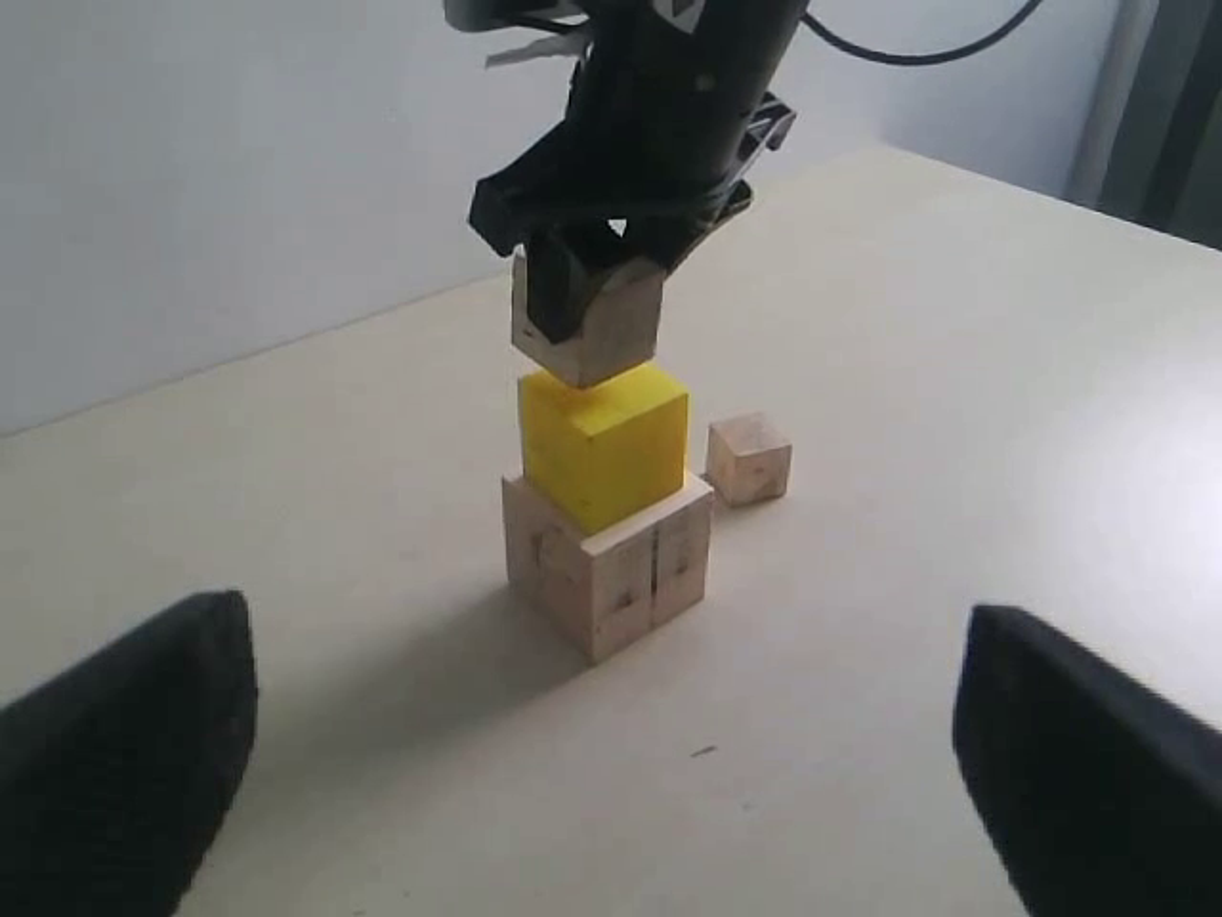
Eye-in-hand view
The width of the small wood cube at [749, 453] is 0.052 m.
Seen from the camera, of the small wood cube at [749, 453] and the yellow cube at [604, 447] the further one is the small wood cube.
